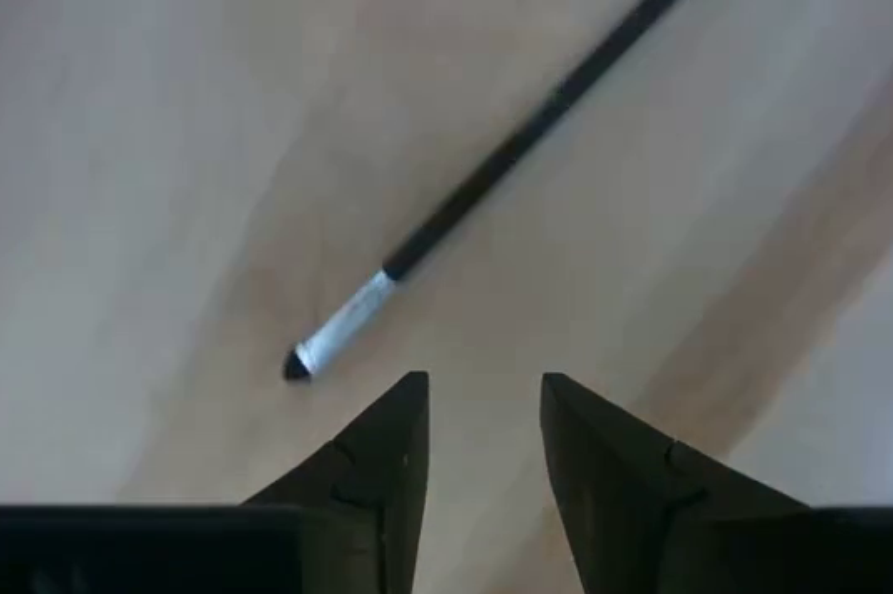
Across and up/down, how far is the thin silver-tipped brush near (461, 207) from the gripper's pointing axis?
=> In the tool frame, pointing the fingers straight at the thin silver-tipped brush near (461, 207) calls for a shift of 0.5 centimeters to the left and 3.4 centimeters up.
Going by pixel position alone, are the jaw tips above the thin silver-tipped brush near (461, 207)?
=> No.
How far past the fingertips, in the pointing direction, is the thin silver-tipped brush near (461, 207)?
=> The thin silver-tipped brush near (461, 207) is 2.6 centimeters ahead.
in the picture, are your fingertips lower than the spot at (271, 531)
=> No.
